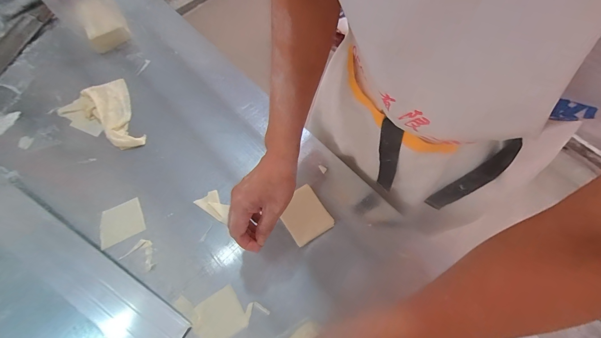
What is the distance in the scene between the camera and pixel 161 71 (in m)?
0.782

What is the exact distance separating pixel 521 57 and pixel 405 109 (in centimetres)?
12.7

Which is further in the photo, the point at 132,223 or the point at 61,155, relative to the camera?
the point at 61,155

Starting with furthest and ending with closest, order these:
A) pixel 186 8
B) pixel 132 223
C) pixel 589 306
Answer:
1. pixel 186 8
2. pixel 132 223
3. pixel 589 306

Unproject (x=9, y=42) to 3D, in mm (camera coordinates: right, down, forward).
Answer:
(-849, -371, 854)

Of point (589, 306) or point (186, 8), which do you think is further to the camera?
point (186, 8)

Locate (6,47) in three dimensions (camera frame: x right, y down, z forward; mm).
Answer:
(-841, -346, 834)

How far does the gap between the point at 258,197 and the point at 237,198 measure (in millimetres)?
33

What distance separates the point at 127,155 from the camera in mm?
654

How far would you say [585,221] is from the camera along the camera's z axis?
22.2cm

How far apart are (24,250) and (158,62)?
519 mm

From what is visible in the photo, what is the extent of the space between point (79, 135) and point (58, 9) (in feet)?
1.184

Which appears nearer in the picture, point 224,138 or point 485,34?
point 485,34

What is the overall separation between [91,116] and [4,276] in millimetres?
366

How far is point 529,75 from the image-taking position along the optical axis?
7.02 inches

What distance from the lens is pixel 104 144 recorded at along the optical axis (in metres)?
0.672

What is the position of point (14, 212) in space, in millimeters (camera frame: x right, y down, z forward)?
(-597, 92, 610)

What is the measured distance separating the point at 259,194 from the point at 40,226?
0.498 metres

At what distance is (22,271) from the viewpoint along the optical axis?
558 millimetres

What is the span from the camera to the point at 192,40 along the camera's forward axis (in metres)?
0.845

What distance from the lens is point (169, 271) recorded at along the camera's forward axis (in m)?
0.542

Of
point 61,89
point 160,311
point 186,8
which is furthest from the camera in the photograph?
point 186,8

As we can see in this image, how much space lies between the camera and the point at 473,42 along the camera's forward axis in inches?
7.40
